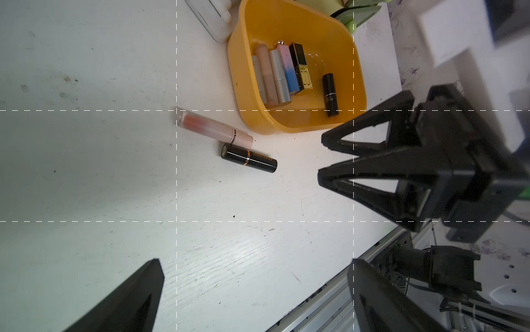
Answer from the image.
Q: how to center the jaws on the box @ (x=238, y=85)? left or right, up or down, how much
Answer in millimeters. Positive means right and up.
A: (-29, 64)
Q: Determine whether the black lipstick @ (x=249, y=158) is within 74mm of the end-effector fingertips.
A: no
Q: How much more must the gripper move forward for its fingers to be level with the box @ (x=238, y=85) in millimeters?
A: 188
